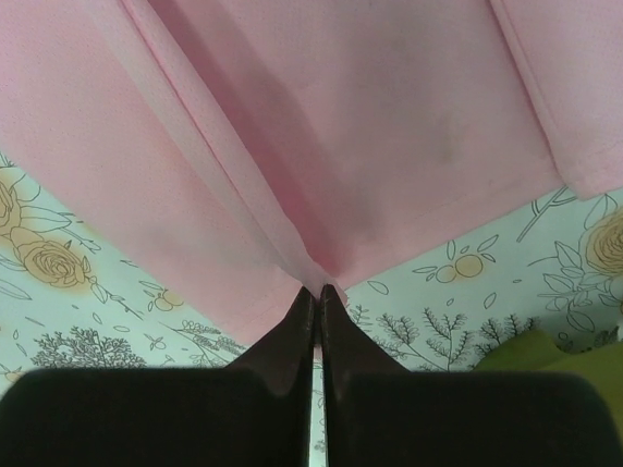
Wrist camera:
(1) Need to know the nearer one: the surface at 228,174 or the surface at 538,206.
Solution: The surface at 228,174 is nearer the lens.
(2) Need to know the nearer one: the surface at 8,145 or the surface at 552,342.
Solution: The surface at 8,145 is nearer the lens.
(3) Need to know the nearer one: the surface at 497,93 or the surface at 441,198.
Solution: The surface at 497,93 is nearer the lens.
(4) How far away from the viewer does the surface at 419,125 sit?
Solution: Roughly 0.142m.
(5) Not the pixel distance, the real one: how far is the surface at 419,125 from the surface at 552,342?
Solution: Roughly 0.122m.
(6) What's the straight distance from the surface at 8,145 over to the surface at 228,174?
Solution: I'd say 0.082m.
